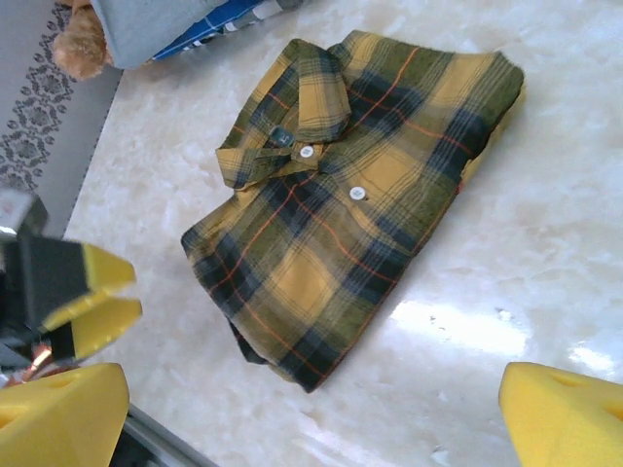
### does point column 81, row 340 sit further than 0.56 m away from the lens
No

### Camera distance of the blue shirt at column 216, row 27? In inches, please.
~19.5 in

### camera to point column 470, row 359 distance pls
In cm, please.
~28.9 cm

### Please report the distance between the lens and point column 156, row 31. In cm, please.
~46.7 cm

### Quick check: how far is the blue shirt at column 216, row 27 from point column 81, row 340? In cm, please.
~40.6 cm

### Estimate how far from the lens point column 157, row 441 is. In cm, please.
~42.3 cm

